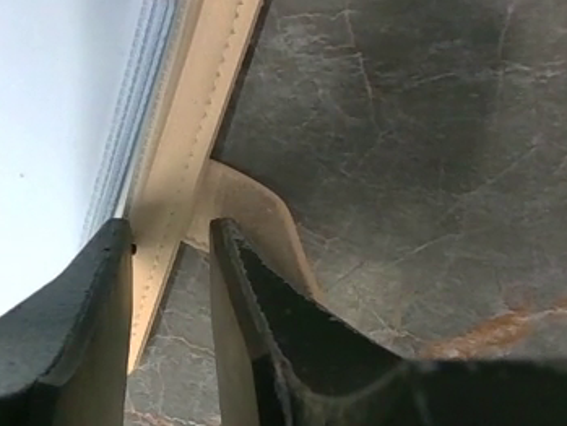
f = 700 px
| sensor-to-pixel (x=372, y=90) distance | 134 mm |
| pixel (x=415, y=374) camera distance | 36 mm |
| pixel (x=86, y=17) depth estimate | 131 mm |
